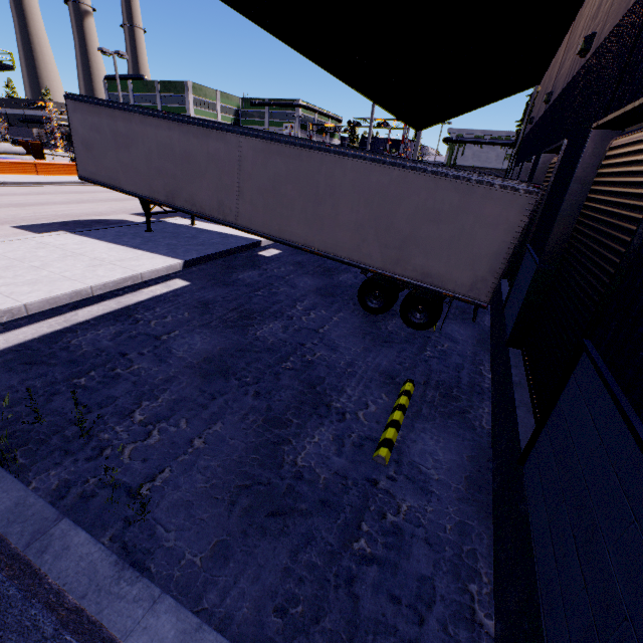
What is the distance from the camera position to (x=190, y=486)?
13.2 ft

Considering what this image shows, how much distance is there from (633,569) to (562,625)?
31.3 inches

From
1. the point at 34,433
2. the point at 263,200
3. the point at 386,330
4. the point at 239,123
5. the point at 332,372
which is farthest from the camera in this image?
the point at 239,123

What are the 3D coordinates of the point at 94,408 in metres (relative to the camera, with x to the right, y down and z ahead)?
(-3.44, 1.32, 4.88)

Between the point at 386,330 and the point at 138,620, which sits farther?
the point at 386,330

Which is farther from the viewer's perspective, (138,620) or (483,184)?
(483,184)

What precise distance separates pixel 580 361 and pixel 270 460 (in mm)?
3804

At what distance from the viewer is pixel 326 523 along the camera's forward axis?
12.7 ft

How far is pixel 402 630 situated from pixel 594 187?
19.2 ft

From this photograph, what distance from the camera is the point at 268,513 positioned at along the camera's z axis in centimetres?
388

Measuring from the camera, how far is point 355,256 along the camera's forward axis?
348 inches

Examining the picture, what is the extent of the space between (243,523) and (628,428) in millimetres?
3706

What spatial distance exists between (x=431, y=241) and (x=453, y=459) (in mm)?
5013

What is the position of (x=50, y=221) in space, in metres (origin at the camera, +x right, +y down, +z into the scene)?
(-11.28, -4.17, 13.40)

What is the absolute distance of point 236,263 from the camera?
11.4m

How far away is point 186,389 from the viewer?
5.52m

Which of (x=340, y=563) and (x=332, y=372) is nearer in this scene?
(x=340, y=563)

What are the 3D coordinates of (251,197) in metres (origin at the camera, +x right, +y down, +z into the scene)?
(-2.07, -3.68, 9.54)

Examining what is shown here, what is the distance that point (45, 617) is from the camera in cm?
89

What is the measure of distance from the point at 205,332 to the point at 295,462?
387 centimetres

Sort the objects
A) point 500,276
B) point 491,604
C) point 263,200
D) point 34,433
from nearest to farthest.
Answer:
point 491,604, point 34,433, point 500,276, point 263,200

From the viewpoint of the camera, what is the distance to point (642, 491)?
1.66 m

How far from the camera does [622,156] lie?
12.4 feet
